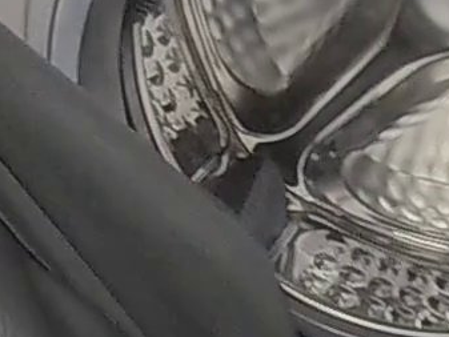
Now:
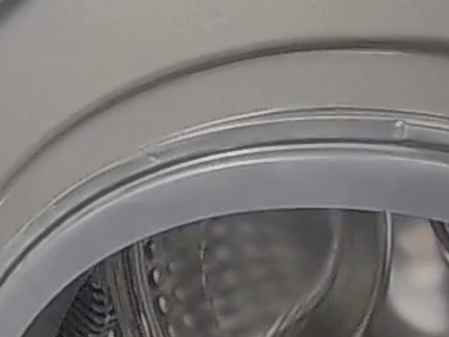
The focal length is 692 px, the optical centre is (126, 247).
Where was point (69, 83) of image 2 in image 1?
out of view
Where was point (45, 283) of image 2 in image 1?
out of view
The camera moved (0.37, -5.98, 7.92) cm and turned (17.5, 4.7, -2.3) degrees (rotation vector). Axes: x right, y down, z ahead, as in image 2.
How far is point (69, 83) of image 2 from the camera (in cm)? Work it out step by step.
Same point in image 1: out of view, so can't triangulate
Depth ≈ 19.6 cm
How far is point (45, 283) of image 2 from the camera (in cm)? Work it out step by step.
Same point in image 1: out of view, so can't triangulate
Depth ≈ 21.8 cm
